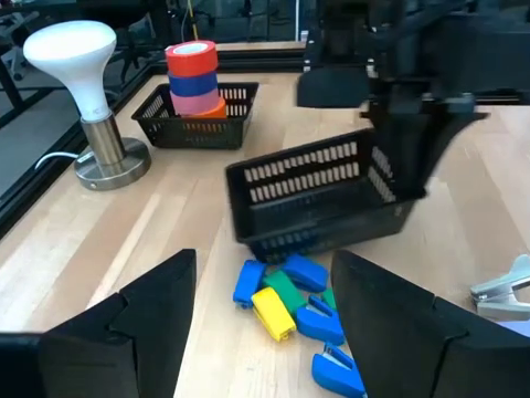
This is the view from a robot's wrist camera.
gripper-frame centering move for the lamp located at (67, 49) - 6.9 in left, 3.1 in up.
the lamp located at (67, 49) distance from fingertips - 13.8 in.
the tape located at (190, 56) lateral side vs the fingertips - Left.
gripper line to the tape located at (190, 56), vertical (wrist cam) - 2.9 in up.
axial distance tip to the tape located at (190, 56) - 14.4 in.
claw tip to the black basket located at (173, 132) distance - 15.8 in.
